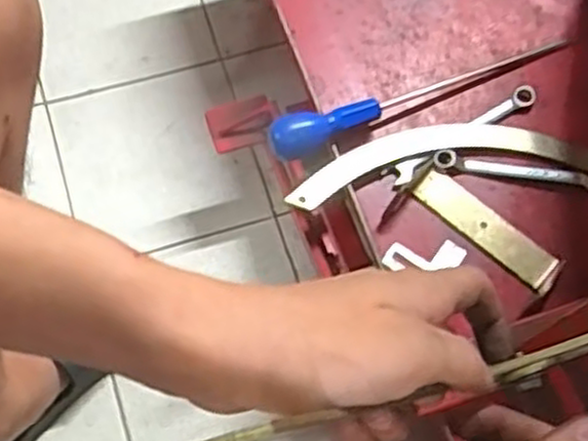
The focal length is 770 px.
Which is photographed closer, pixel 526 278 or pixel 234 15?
pixel 526 278

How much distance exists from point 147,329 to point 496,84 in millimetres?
478

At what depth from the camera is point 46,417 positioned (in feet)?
2.296

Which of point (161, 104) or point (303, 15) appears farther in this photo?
point (161, 104)

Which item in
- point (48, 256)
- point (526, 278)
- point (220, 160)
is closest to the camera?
point (48, 256)

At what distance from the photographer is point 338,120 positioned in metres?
0.604

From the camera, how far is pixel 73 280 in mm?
244

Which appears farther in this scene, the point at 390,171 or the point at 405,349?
the point at 390,171

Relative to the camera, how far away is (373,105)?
60.6cm

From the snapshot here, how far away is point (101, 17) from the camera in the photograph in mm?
862

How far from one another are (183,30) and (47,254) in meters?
0.653

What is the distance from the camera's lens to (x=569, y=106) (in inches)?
25.29

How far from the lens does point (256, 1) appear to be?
87.5 cm

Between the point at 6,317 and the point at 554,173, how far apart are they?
47.8 cm

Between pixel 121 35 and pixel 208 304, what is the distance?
66.8 cm

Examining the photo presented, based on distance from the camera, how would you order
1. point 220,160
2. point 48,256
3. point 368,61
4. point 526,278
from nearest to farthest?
point 48,256 < point 526,278 < point 368,61 < point 220,160

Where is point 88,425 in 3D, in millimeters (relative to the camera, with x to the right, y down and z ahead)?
(-192, 192, 711)

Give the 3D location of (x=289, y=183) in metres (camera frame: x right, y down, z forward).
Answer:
(-0.003, -0.030, 0.604)

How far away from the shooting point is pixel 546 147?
62.5 cm

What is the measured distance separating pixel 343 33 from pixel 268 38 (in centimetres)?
21.1

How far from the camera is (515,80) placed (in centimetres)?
64.8

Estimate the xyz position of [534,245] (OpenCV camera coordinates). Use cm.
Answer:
(18.6, 2.0, 60.1)

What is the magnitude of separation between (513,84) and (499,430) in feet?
1.300
